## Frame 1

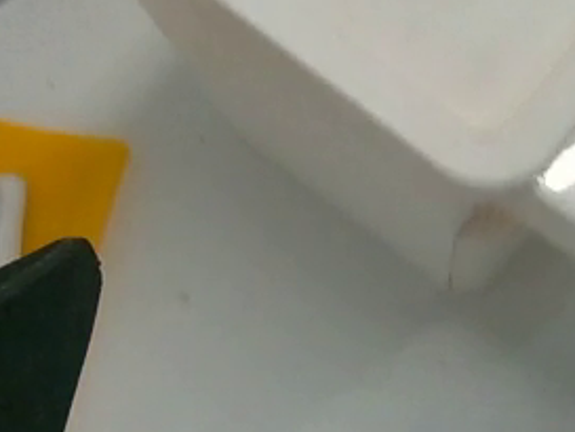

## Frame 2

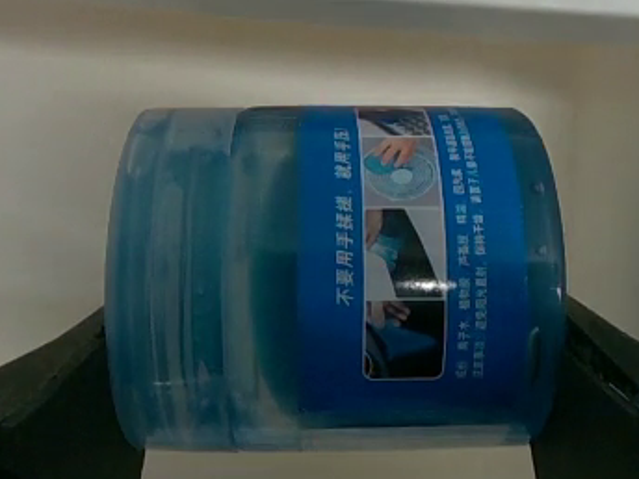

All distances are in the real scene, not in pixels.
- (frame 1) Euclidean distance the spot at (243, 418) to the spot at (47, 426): 349 mm
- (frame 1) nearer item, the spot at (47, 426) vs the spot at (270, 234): The spot at (47, 426)
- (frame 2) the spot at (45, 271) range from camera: 220 mm
